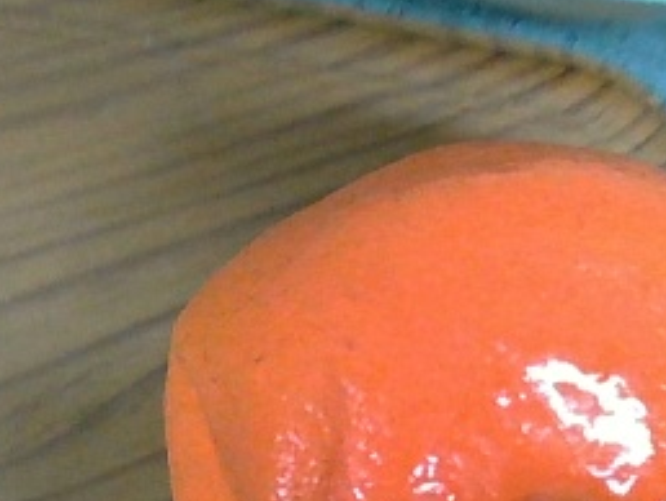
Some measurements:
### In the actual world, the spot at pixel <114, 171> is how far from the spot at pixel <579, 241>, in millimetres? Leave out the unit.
85

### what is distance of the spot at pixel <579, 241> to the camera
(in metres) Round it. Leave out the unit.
0.09

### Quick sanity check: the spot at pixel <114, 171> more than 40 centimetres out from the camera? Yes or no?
no

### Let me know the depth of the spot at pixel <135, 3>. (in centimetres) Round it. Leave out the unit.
16

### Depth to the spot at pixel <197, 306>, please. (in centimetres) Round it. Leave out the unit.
10

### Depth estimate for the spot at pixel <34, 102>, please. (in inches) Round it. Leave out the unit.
6

